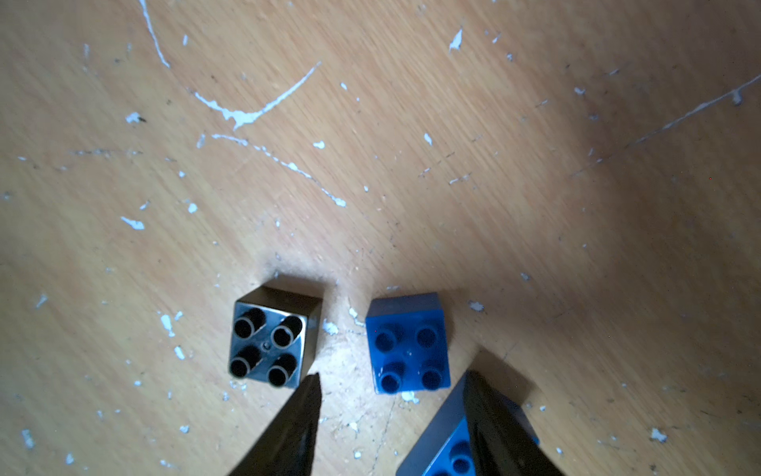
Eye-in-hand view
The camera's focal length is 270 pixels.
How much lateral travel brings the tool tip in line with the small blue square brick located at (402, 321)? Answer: It comes to 6 millimeters to the right.
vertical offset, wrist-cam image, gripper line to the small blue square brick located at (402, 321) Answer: Around 13 millimeters up, I think.
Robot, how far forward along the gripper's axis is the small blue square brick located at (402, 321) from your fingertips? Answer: About 17 millimeters along the axis.
